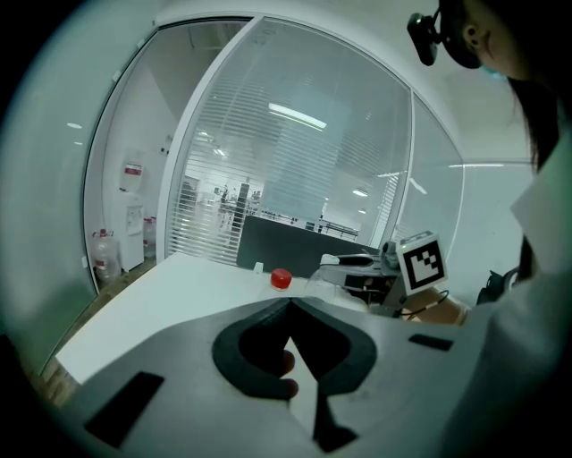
**Question:** Compute the depth difference, the point at (176,222) minus the point at (315,281). (in cm) Number only.
**Answer:** 29.9

**Question:** Let me know the depth of the point at (225,258). (in cm) Number only.
**Answer:** 59.1

**Question:** Let me know the depth of the point at (177,233). (in cm) Number only.
**Answer:** 53.8

**Question:** how far between the point at (225,258) and the point at (177,233)
(in cm) Number only.
**Answer:** 27.0

